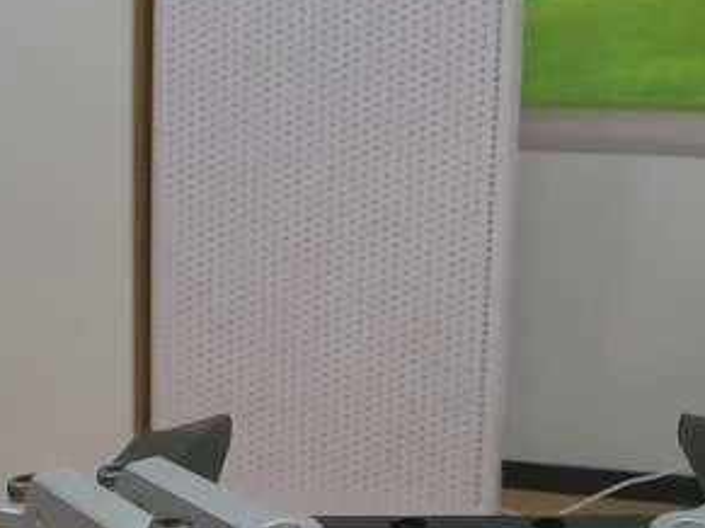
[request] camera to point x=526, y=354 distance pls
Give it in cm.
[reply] approximately 189.8 centimeters
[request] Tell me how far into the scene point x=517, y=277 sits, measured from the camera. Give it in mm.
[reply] approximately 1881 millimeters
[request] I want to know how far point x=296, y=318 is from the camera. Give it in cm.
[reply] approximately 147.8 centimeters
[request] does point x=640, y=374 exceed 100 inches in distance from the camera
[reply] no
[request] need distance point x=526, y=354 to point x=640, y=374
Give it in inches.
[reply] approximately 8.9 inches
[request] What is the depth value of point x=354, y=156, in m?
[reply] approximately 1.417 meters
